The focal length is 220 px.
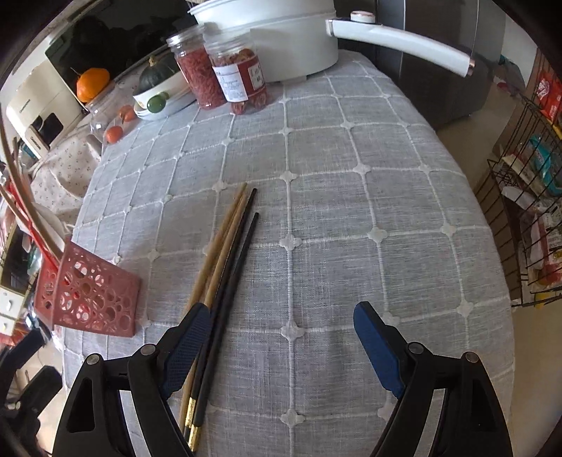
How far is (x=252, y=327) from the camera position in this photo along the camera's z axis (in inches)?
6.14

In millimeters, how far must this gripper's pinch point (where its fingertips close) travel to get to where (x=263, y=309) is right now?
36

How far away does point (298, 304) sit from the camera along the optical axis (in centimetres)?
15.6

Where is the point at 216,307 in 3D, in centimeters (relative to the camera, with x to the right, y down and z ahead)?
(-5.2, 4.8, 16.2)

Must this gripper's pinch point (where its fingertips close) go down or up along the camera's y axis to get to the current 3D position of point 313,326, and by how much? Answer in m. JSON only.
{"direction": "down", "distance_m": 0.020}

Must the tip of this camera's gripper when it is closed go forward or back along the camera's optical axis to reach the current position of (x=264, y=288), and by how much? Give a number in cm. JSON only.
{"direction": "forward", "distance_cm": 3.7}

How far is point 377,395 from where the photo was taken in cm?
11.7

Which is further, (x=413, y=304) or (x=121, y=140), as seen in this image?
(x=121, y=140)

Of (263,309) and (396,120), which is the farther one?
(396,120)

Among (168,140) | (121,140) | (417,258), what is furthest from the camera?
(121,140)

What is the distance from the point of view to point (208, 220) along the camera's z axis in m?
0.20

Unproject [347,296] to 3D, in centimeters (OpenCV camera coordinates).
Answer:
(4.7, 3.6, 15.1)

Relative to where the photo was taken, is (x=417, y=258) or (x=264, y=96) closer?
(x=417, y=258)

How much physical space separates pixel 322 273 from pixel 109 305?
0.19 metres

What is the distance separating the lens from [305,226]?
0.586ft

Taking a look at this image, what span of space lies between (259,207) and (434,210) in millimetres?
162

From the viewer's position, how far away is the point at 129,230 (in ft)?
0.72

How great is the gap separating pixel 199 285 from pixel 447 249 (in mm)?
213

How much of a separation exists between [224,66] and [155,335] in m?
0.30

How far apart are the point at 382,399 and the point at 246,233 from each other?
0.17m

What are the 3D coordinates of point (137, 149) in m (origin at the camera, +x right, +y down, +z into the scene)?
(-0.251, -0.170, 0.285)

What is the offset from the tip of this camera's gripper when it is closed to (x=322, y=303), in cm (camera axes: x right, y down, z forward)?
(2.8, 0.5, 2.4)

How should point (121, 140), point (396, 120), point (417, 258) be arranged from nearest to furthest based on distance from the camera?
point (417, 258), point (396, 120), point (121, 140)

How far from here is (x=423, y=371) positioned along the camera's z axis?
0.184 ft

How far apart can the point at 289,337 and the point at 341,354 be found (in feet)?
0.13

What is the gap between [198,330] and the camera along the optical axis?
0.10 metres

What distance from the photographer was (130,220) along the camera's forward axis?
225 mm
